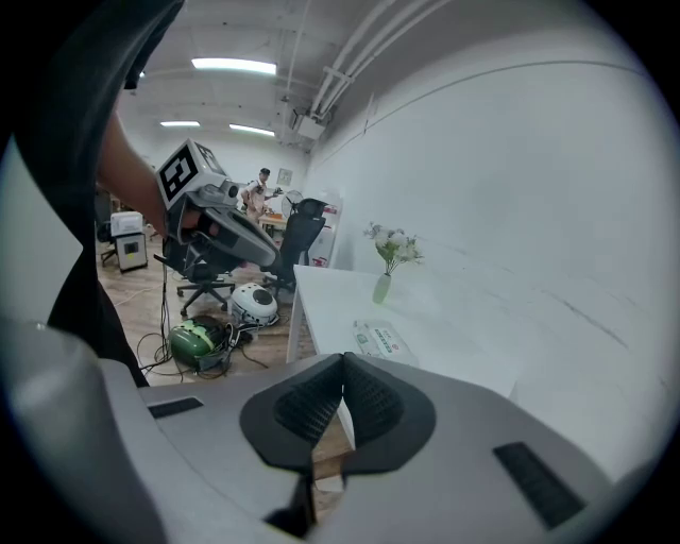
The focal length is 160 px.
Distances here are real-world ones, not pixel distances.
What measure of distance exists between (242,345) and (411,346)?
55.24 inches

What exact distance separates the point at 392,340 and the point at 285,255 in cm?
148.3

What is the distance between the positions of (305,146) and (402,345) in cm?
601.1

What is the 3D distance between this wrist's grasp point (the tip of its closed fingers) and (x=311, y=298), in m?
0.526

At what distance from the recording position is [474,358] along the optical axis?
0.458 m

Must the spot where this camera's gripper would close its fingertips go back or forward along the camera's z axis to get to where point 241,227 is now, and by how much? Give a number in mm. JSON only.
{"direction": "forward", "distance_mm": 80}

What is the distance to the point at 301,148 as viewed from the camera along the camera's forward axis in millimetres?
4359

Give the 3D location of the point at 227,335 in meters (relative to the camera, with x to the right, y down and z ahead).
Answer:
(-0.969, 0.528, 1.179)

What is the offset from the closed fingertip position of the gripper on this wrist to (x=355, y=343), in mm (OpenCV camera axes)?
(52, 148, 335)

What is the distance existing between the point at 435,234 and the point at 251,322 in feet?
5.762

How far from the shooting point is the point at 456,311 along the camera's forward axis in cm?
65.2

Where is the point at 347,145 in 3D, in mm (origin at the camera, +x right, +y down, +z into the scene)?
(125, -1978, 2061)

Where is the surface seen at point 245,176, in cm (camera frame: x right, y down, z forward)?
(-289.2, -301.0, 409.3)

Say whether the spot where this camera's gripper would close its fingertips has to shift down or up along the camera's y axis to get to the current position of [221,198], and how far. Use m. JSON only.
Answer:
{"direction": "up", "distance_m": 0.158}

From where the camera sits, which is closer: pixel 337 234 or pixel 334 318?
pixel 334 318

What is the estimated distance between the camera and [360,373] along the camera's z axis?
9.0 centimetres

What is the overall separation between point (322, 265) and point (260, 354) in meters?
1.363

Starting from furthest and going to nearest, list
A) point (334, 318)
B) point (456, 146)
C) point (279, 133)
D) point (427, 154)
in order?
point (279, 133), point (427, 154), point (456, 146), point (334, 318)

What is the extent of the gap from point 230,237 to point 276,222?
2.919m

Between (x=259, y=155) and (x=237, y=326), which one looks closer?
(x=237, y=326)

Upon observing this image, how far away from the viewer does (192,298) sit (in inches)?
53.99

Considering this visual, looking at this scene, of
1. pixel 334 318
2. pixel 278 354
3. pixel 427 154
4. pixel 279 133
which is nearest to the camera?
pixel 334 318

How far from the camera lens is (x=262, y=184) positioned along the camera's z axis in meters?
2.822

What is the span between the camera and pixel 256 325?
1.491 metres

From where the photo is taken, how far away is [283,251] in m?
1.622

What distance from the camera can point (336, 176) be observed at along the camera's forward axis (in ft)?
7.667

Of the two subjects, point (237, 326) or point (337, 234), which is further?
point (337, 234)
